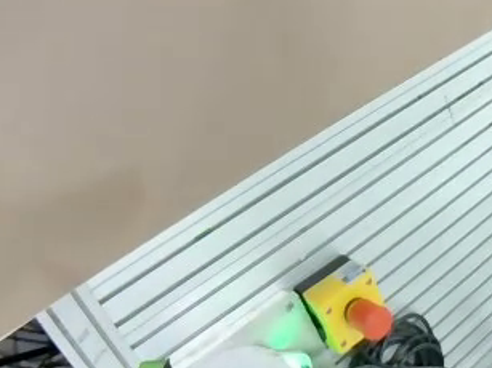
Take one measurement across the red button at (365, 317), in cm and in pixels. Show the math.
Actual size ≈ 5.1 cm
Edges: (346, 308), (389, 329)
Size in pixels = sqrt((389 - 346)^2 + (329 - 308)^2) = 48 px
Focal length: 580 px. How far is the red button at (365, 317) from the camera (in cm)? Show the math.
Distance from the camera = focal length * actual size / size in pixels = 580 * 5.1 / 48 = 61.6 cm
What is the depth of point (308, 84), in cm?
45.1
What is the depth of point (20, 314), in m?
0.361
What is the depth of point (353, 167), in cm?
66.3
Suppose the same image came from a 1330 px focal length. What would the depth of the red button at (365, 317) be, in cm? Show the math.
Distance from the camera = focal length * actual size / size in pixels = 1330 * 5.1 / 48 = 141.3 cm
